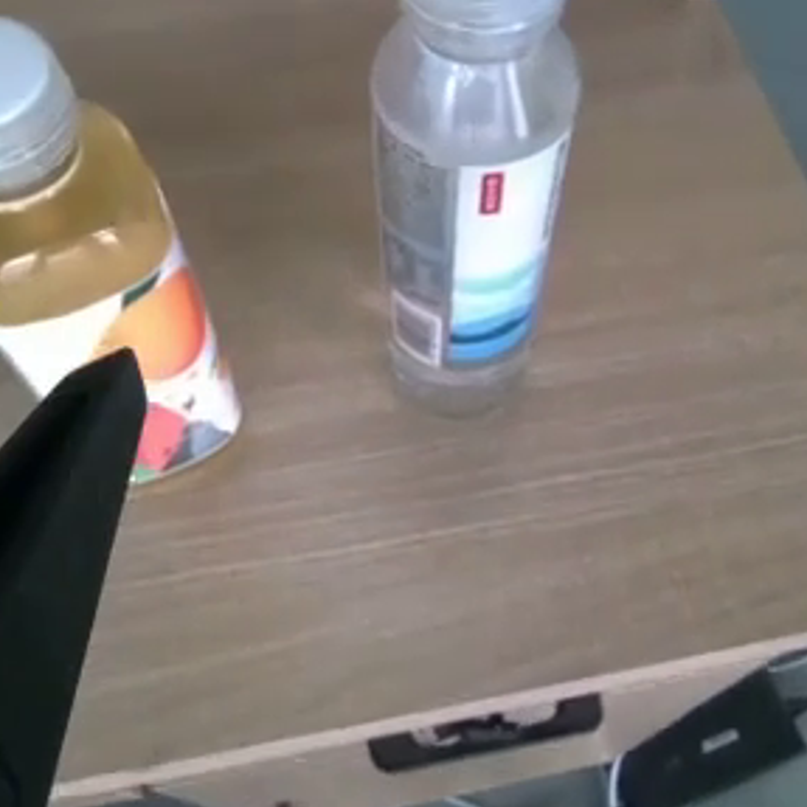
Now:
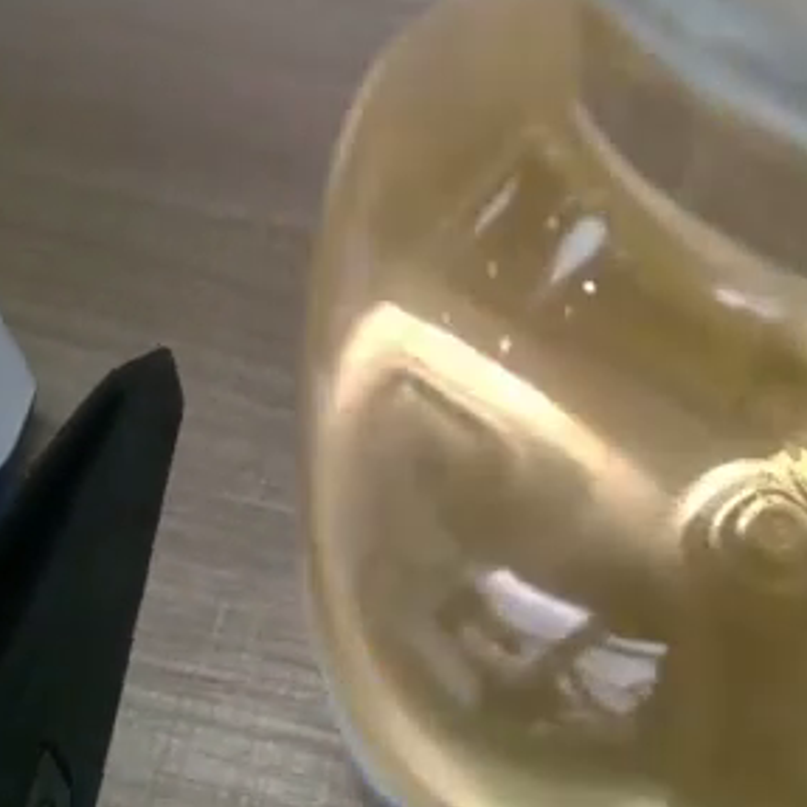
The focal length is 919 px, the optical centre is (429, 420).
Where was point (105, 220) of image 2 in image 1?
out of view
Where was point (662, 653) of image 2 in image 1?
hidden
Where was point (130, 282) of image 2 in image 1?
out of view
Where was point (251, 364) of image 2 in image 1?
out of view
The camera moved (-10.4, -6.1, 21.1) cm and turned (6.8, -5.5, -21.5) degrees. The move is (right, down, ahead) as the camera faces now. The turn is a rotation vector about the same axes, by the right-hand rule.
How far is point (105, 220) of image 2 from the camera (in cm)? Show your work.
Same point in image 1: out of view, so can't triangulate
Estimated depth ~ 23.0 cm
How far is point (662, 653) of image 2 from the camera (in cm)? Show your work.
Same point in image 1: hidden, so can't triangulate
Estimated depth ~ 16.2 cm
